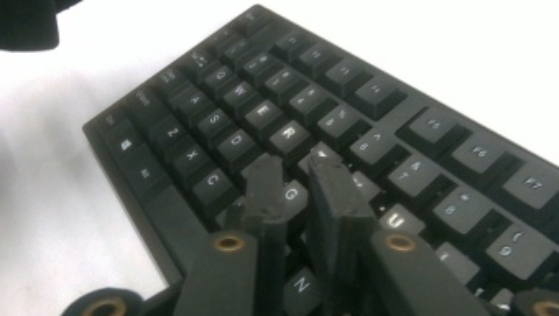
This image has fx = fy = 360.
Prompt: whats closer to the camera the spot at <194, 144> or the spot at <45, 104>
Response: The spot at <194, 144>

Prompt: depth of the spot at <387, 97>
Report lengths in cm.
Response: 15.1 centimetres

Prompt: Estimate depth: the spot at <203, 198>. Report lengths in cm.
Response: 14.3 centimetres

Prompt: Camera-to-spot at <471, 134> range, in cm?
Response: 13.3 centimetres

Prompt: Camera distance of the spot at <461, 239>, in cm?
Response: 11.4 centimetres

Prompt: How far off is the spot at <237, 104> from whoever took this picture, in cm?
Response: 16.8 centimetres

